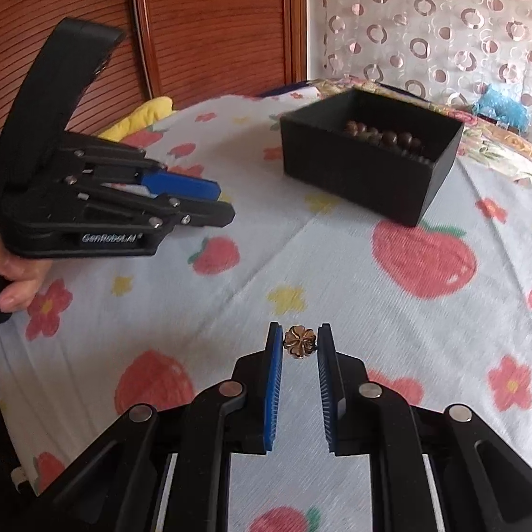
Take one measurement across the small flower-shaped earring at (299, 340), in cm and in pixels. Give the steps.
Real size ≈ 1.5 cm
Opposite edges: (297, 358), (301, 325)
Apparent size = √((301 - 297)² + (358 - 325)²) = 33 px
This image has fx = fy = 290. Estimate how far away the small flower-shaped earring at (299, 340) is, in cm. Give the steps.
Depth = focal length · real size / apparent size = 290 · 1.5 / 33 = 13.2 cm
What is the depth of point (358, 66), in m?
1.806
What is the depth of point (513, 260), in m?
0.186
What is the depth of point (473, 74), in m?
1.370
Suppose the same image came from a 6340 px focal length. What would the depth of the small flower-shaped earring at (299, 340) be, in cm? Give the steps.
Depth = focal length · real size / apparent size = 6340 · 1.5 / 33 = 288.2 cm
